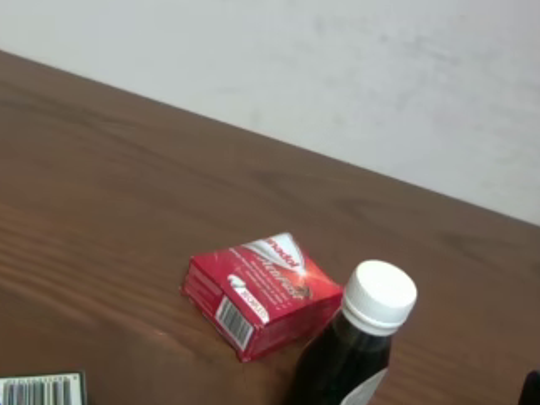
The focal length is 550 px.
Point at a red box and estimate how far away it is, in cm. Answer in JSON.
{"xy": [263, 292], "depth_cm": 33.4}
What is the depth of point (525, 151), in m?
0.590
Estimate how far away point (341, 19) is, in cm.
56.3
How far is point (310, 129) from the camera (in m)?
0.628
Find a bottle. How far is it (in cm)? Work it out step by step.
Location: (345, 360)
Endpoints: (310, 343), (378, 383)
Size in the image = √((378 − 310)² + (383 − 343)²) = 79 px
Physical size ≈ 3.8 cm
Depth = focal length × physical size ÷ size in the image = 550 × 3.8 ÷ 79 = 26.5 cm
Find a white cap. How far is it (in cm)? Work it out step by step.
Location: (382, 292)
Endpoints: (362, 330), (394, 266)
Size in the image = √((394 − 362)² + (330 − 266)²) = 72 px
Physical size ≈ 3.3 cm
Depth = focal length × physical size ÷ size in the image = 550 × 3.3 ÷ 72 = 25.2 cm
